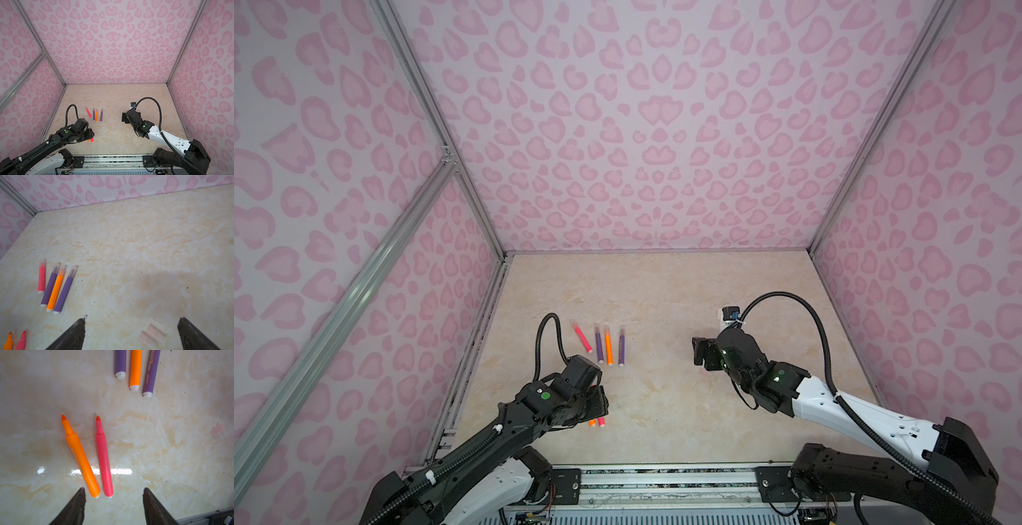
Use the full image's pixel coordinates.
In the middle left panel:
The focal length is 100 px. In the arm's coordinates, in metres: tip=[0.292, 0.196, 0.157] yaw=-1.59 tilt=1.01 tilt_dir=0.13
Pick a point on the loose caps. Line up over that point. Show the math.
Loose caps: at (156, 333)
Spot straight below the gripper: (146, 326)
Error right in the picture ≈ 0.021 m
Error up in the picture ≈ -0.013 m
Picture right, in the arm's axes = (cos(yaw), sin(yaw)) = (cos(-1.59), sin(-1.59)) = (-0.019, -1.000)
Picture up, in the arm's axes = (-sin(yaw), cos(yaw)) = (1.000, -0.019)
Move = error right × picture right + error up × picture up = 0.021 × (-0.019, -1.000) + (-0.013) × (1.000, -0.019) = (-0.013, -0.021) m
New position = tip + move = (0.292, 0.196) + (-0.013, -0.021) = (0.279, 0.175) m
Distance to move = √((-0.013)² + (-0.021)²) = 0.025 m
Lined up before moving (within 0.02 m)? 0.025 ≥ 0.02, so no
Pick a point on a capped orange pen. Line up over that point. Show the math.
Capped orange pen: at (55, 291)
Spot straight below the gripper: (146, 326)
Error right in the picture ≈ -0.257 m
Error up in the picture ≈ 0.088 m
Picture right, in the arm's axes = (cos(yaw), sin(yaw)) = (cos(-1.59), sin(-1.59)) = (-0.019, -1.000)
Picture up, in the arm's axes = (-sin(yaw), cos(yaw)) = (1.000, -0.019)
Move = error right × picture right + error up × picture up = -0.257 × (-0.019, -1.000) + 0.088 × (1.000, -0.019) = (0.093, 0.255) m
New position = tip + move = (0.292, 0.196) + (0.093, 0.255) = (0.385, 0.451) m
Distance to move = √(0.093² + 0.255²) = 0.271 m
Lined up before moving (within 0.02 m)? 0.271 ≥ 0.02, so no
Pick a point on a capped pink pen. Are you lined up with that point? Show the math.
Capped pink pen: at (41, 280)
Spot straight below the gripper: (146, 326)
Error right in the picture ≈ -0.325 m
Error up in the picture ≈ 0.126 m
Picture right, in the arm's axes = (cos(yaw), sin(yaw)) = (cos(-1.59), sin(-1.59)) = (-0.019, -1.000)
Picture up, in the arm's axes = (-sin(yaw), cos(yaw)) = (1.000, -0.019)
Move = error right × picture right + error up × picture up = -0.325 × (-0.019, -1.000) + 0.126 × (1.000, -0.019) = (0.132, 0.323) m
New position = tip + move = (0.292, 0.196) + (0.132, 0.323) = (0.424, 0.519) m
Distance to move = √(0.132² + 0.323²) = 0.349 m
Lined up (within 0.02 m)? 0.349 ≥ 0.02, so no
